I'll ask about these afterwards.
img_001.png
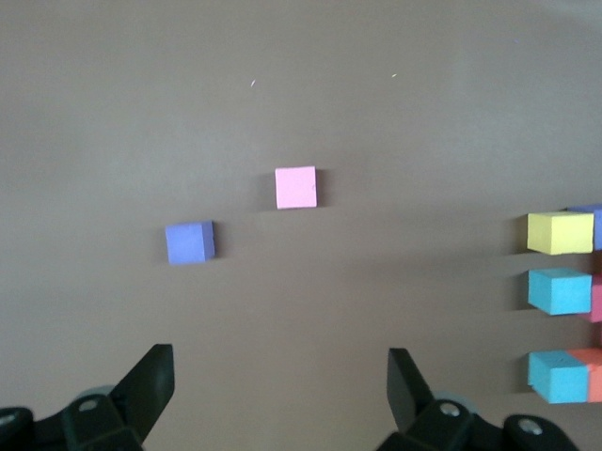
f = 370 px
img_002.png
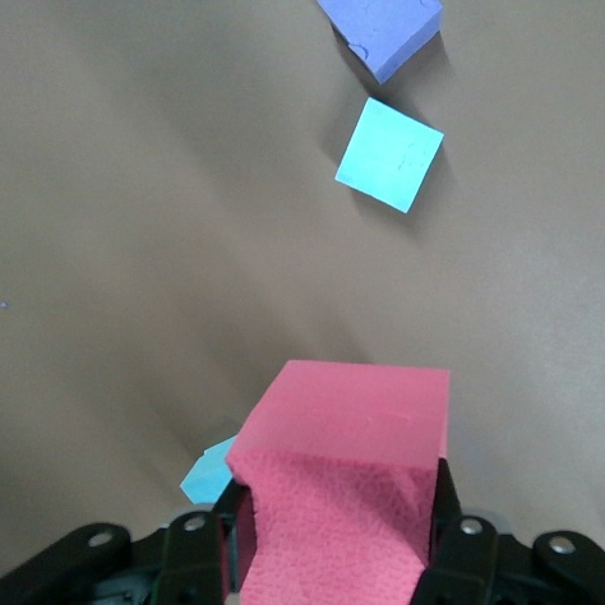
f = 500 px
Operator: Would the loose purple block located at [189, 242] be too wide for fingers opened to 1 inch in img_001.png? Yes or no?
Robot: Yes
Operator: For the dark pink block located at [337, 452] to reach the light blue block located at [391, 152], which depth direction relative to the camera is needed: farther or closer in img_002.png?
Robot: Farther
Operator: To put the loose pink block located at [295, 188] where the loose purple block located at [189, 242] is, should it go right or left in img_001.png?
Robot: Left
